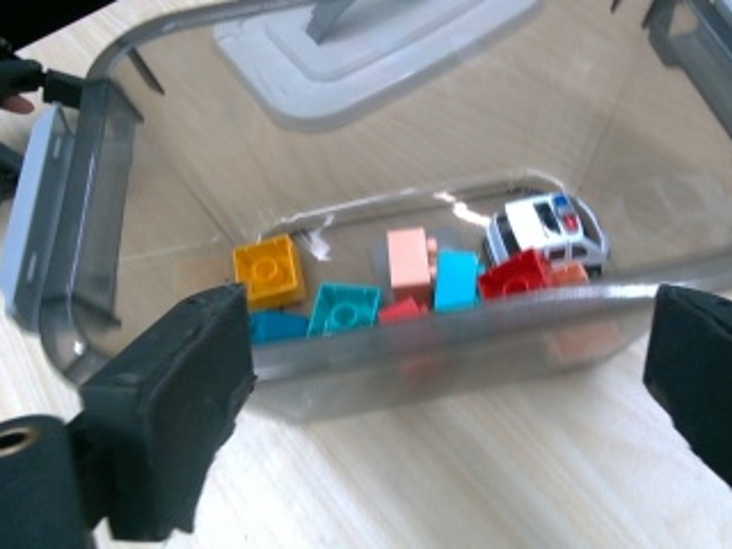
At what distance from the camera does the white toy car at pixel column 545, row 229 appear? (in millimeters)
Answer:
237 mm
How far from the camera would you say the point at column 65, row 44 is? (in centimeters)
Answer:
44 cm
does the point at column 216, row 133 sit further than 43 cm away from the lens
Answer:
no
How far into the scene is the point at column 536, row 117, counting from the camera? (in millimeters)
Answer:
272 mm
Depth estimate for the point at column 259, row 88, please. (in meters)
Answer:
0.24 m
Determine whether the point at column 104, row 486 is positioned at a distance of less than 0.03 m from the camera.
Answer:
no
